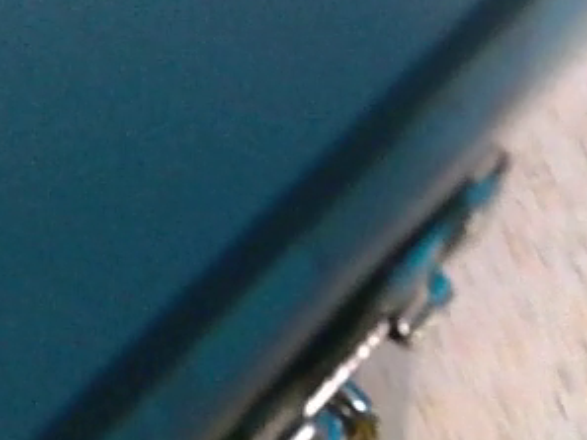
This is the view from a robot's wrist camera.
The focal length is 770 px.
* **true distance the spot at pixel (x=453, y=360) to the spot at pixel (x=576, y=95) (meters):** 0.054
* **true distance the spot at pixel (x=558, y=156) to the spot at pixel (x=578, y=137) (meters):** 0.006
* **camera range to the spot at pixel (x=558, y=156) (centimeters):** 13.7
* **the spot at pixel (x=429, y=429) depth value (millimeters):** 122
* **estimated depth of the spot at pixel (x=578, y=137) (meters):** 0.139
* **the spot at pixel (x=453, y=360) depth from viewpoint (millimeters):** 125
